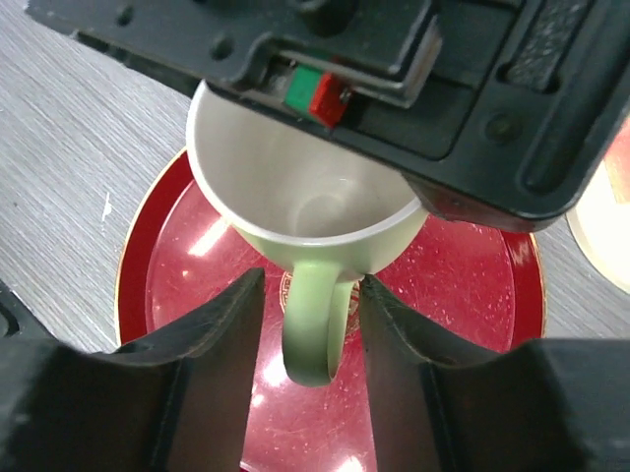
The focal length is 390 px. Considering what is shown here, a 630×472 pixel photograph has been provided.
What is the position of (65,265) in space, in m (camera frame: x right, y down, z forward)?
(-0.203, 0.024, 0.308)

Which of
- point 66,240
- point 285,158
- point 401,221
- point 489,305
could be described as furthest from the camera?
point 66,240

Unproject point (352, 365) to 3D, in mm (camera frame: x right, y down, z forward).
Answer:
(27, 95, 282)

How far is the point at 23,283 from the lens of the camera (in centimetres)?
30.8

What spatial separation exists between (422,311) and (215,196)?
8.61 inches

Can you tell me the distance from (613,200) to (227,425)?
0.320 meters

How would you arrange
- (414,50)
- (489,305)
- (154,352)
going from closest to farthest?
(414,50) → (154,352) → (489,305)

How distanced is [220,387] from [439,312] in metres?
0.227

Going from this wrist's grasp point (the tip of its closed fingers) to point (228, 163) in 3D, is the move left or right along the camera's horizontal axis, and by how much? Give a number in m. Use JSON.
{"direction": "left", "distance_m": 0.026}

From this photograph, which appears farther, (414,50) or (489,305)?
(489,305)

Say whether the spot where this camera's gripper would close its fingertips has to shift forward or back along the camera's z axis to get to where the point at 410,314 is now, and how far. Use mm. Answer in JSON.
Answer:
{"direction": "back", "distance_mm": 49}

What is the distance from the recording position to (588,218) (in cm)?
28.1

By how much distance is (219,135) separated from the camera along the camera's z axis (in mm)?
122

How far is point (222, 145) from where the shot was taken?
0.405 feet

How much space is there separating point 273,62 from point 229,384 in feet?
0.257

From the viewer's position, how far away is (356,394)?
0.279 m

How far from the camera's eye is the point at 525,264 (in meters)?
0.273

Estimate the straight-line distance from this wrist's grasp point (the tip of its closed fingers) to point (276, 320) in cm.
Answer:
15.0

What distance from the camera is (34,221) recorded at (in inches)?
12.39

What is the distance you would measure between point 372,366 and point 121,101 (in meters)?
0.320

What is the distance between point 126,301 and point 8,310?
0.367 feet

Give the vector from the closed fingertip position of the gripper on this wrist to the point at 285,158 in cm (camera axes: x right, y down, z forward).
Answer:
(-1.0, -5.0, 1.3)

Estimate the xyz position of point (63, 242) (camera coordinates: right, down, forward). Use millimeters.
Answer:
(-206, 6, 311)

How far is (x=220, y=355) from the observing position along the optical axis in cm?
8.9

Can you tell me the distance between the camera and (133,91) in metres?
0.326

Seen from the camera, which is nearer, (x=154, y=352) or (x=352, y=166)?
(x=154, y=352)

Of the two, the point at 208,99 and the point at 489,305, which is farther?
the point at 489,305
